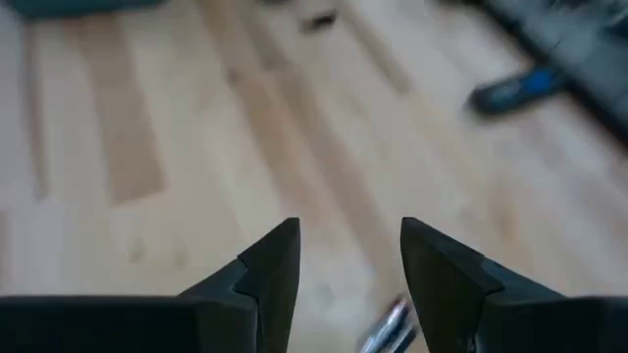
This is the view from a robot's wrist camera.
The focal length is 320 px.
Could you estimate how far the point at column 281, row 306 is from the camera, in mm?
78 millimetres

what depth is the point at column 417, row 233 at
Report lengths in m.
0.089 metres

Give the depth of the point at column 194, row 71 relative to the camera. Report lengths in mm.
356 millimetres

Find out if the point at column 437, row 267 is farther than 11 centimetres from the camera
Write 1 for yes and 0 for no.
0

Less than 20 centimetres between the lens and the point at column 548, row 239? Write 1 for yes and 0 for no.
0

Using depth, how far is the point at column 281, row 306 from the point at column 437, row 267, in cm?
3.9 centimetres

